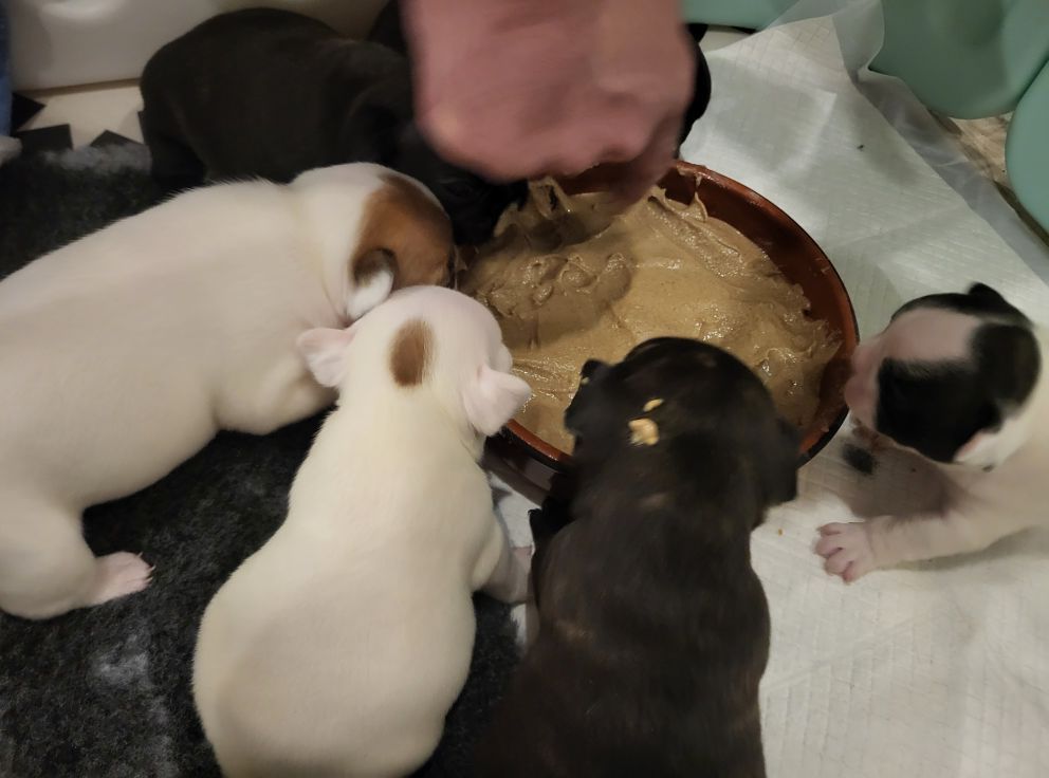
Prompt: Which is nearer to us in this shot, point (663,75) or the ceramic bowl @ (792,266)?
Response: point (663,75)

Prompt: Which is nearer to us in this shot, the black puppy @ (296,110) or point (705,625)?
Response: point (705,625)

Prompt: Along the viewing direction, how far away is point (113,650)?
Response: 61.9 centimetres

Prompt: Could you estimate how far point (829,636) is from the camera?
Response: 63.2 centimetres

Prompt: Now find how far the ceramic bowl @ (792,266) is from the black puppy @ (296,110).
Response: 26.7 centimetres

